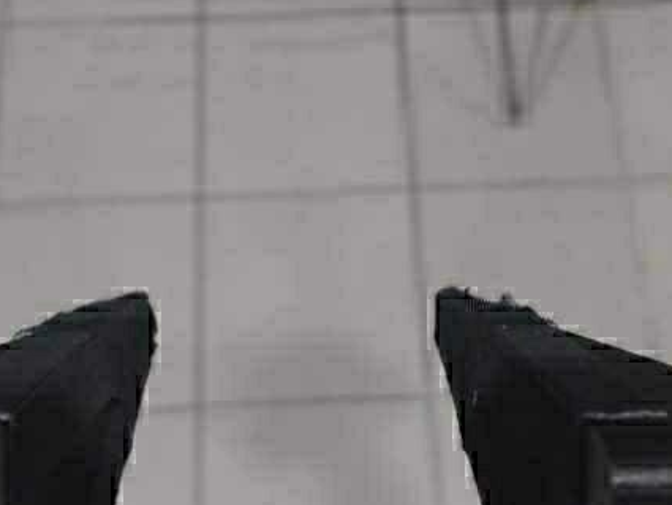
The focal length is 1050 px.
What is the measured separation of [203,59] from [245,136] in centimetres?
14.1

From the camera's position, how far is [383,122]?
1470 millimetres

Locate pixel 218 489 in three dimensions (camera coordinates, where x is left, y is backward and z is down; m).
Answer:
(0.143, -1.270, 0.290)

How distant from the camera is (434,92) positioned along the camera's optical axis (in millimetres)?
1491

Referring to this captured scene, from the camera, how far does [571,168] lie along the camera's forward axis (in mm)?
1450

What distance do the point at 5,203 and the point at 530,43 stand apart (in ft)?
2.54

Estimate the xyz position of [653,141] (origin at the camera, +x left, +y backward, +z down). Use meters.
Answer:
(-0.441, -1.470, -0.154)

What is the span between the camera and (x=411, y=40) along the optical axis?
4.997 feet

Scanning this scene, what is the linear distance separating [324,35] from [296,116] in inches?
5.48

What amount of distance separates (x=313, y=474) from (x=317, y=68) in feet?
1.90

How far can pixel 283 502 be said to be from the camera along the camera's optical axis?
126.5 cm

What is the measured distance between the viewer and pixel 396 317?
1.36 m

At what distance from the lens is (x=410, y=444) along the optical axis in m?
1.29

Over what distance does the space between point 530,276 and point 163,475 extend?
1.765 ft

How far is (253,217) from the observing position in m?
1.41

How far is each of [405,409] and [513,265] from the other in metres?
0.25

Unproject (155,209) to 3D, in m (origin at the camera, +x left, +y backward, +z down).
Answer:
(0.244, -1.416, -0.058)

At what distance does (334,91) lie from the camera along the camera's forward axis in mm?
1489
